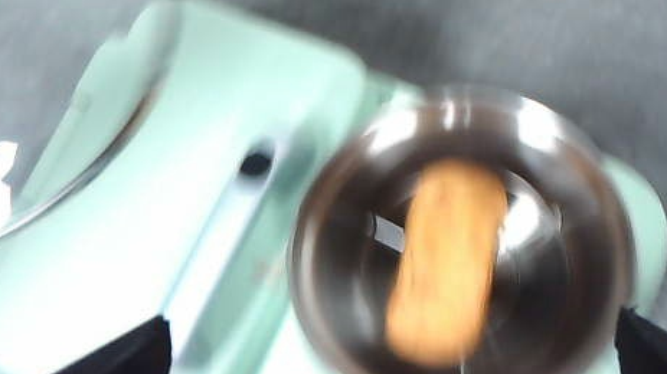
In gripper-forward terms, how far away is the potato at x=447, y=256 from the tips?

156 millimetres

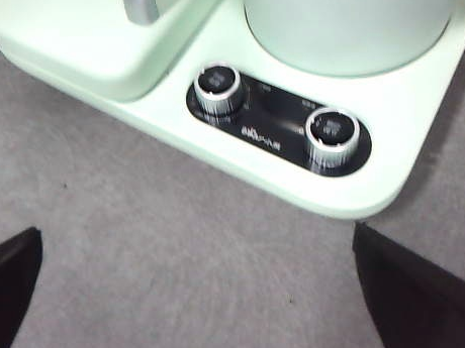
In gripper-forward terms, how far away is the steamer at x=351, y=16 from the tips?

176 millimetres

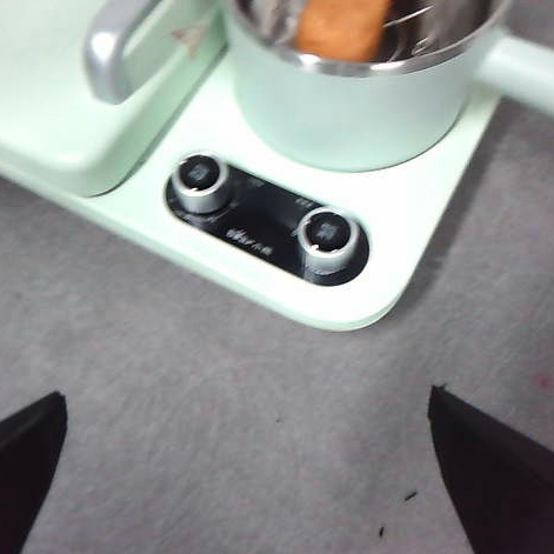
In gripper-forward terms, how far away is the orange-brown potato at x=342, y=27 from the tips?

212 millimetres

